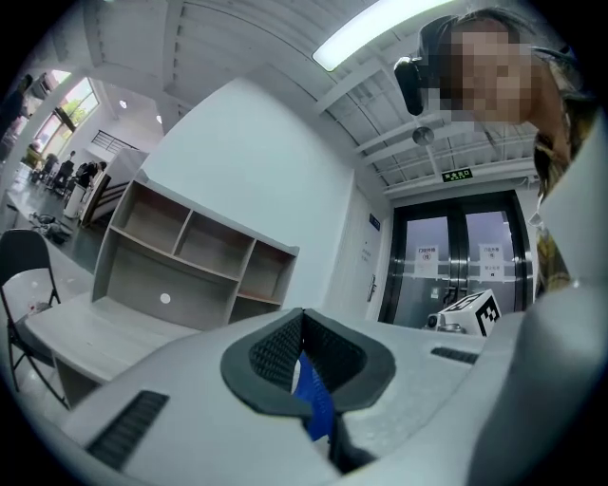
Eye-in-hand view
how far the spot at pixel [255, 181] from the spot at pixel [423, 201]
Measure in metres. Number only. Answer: 2.38
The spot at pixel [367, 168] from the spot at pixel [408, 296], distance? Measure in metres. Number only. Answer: 1.85
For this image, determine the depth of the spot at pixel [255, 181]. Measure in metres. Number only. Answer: 0.82
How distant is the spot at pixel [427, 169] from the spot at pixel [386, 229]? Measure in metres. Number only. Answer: 1.06
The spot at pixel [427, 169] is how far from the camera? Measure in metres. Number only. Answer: 1.51
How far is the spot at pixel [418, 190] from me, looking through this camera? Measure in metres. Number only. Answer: 1.71
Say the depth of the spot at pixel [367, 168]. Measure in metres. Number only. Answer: 1.71
